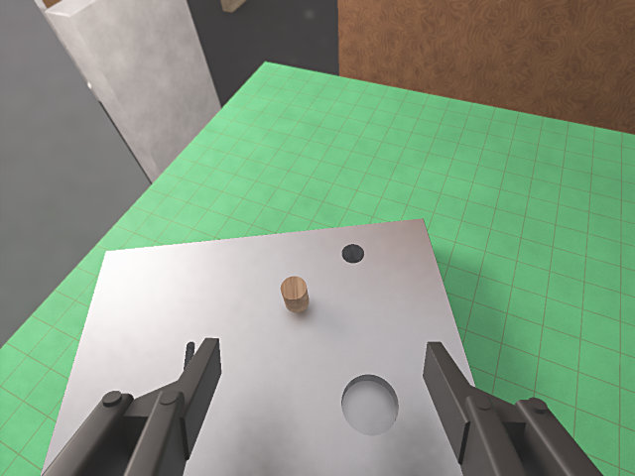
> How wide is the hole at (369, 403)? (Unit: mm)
About 25mm.
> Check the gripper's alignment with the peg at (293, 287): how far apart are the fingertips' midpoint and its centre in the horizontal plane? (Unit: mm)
About 46mm.
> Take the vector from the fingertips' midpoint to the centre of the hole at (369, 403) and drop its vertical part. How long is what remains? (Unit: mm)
About 20mm.
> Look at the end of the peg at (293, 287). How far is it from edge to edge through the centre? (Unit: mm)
About 13mm.
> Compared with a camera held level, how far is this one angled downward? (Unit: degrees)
About 55 degrees.
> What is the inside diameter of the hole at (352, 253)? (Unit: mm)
About 13mm.
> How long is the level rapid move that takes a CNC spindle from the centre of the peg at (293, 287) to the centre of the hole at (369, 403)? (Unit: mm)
About 61mm.
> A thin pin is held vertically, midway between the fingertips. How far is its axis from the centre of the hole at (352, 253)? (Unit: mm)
About 73mm.
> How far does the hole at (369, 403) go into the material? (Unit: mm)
About 12mm.
